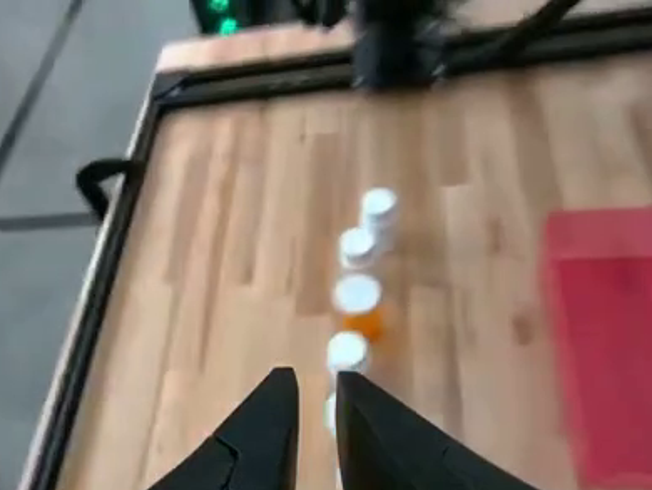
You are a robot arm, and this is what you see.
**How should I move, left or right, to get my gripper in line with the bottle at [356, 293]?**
right

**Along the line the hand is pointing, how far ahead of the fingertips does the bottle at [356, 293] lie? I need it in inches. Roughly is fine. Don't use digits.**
sixteen inches

